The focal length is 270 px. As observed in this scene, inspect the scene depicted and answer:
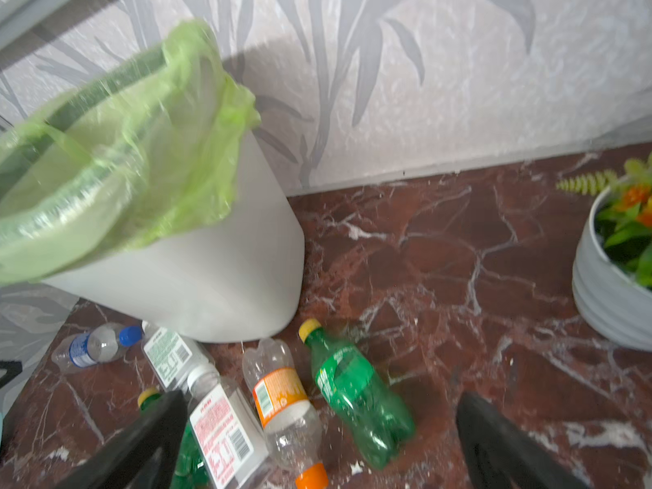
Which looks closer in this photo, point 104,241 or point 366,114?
point 104,241

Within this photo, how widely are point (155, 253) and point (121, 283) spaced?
5.4 centimetres

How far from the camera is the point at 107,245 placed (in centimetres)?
18.2

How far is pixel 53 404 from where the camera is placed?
486 mm

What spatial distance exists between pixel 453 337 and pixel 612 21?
0.375m

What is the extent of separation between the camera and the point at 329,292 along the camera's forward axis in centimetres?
41.5

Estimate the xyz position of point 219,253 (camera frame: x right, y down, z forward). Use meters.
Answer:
(-0.099, 0.008, 0.253)

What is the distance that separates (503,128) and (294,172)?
1.195 ft

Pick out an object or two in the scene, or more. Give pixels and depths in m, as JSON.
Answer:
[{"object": "flower pot", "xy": [622, 305], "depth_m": 0.221}]

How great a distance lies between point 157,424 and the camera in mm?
76

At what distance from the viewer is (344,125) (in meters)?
0.472

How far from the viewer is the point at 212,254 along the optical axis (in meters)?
0.248

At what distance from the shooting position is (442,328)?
0.336 m

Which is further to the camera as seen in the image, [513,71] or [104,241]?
[513,71]

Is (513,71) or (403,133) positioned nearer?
(513,71)

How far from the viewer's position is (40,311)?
630 mm

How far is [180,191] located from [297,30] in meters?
0.299

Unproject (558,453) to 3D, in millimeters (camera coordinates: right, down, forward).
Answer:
(206, 174, 250)
